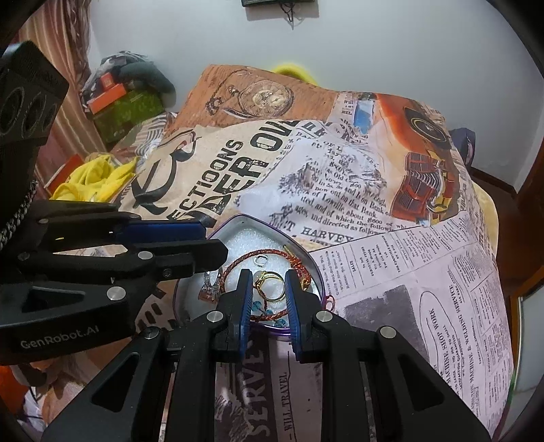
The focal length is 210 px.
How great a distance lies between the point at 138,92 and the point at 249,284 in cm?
163.1

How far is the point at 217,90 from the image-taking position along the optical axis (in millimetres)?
449

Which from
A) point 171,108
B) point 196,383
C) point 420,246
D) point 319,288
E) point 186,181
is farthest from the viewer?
point 171,108

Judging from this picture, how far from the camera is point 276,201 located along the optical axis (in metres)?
0.192

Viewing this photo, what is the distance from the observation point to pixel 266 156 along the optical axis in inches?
9.42

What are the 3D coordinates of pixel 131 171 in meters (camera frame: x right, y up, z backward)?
(-0.371, 0.148, -0.487)

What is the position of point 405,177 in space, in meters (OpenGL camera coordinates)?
(0.173, 0.058, -0.213)

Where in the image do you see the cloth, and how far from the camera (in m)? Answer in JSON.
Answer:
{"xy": [408, 272], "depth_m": 0.140}

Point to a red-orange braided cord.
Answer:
(238, 264)

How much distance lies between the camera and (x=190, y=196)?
0.227 meters

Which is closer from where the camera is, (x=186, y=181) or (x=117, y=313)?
(x=117, y=313)

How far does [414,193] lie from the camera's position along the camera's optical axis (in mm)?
208

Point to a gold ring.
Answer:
(272, 286)

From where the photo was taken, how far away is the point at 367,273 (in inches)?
5.88

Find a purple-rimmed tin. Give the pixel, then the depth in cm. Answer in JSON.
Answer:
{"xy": [316, 272], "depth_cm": 12.8}

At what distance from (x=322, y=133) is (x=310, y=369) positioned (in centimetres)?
28.4

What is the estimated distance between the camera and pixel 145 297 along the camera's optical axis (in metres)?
0.066

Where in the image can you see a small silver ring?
(261,260)

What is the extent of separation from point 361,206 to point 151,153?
524mm

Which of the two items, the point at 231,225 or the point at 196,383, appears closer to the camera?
the point at 196,383

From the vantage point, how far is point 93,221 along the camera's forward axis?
3.55 inches

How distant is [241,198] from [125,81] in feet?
4.956

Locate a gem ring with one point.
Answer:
(208, 286)
